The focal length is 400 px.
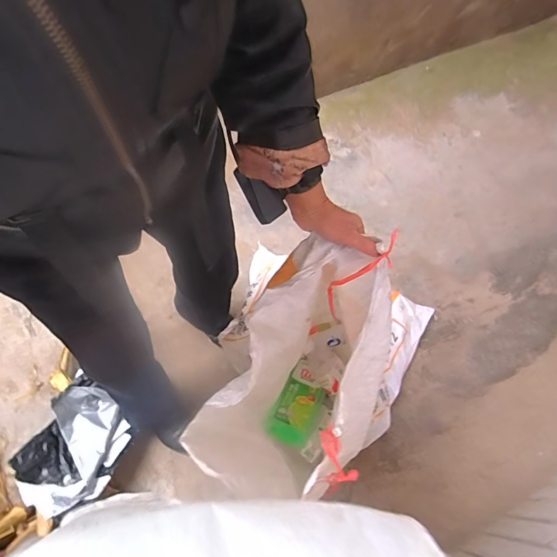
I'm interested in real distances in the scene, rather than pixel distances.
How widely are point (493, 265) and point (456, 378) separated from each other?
14.49 inches

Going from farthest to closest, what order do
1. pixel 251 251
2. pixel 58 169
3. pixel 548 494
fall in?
pixel 251 251 → pixel 548 494 → pixel 58 169

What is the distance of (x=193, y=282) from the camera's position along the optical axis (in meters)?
1.03

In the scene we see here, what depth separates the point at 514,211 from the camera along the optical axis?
138.4cm

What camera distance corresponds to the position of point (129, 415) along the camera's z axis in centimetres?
90.8

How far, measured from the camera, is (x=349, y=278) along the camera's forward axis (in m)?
0.52

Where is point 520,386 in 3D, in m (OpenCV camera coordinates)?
(0.617, 0.276, 1.019)

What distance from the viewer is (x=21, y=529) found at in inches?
31.24

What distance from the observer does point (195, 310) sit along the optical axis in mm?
1024

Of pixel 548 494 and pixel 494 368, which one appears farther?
pixel 494 368

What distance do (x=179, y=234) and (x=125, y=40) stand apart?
0.87 metres

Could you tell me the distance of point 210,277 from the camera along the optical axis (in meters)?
1.03

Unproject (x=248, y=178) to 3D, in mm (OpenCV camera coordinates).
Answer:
(-33, -109, 439)

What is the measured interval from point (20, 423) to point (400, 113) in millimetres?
1521

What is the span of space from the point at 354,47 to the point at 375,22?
0.299 ft

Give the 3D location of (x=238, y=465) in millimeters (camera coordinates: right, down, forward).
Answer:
(-58, 269, 575)

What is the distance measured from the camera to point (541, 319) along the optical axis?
3.793 ft

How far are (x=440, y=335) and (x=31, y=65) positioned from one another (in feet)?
3.75

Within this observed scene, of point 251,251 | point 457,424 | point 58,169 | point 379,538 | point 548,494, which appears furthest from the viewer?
point 251,251

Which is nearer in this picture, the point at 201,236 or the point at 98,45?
the point at 98,45

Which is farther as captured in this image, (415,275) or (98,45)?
(415,275)

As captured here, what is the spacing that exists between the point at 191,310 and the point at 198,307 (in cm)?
1.9

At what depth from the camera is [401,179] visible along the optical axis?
1384 millimetres
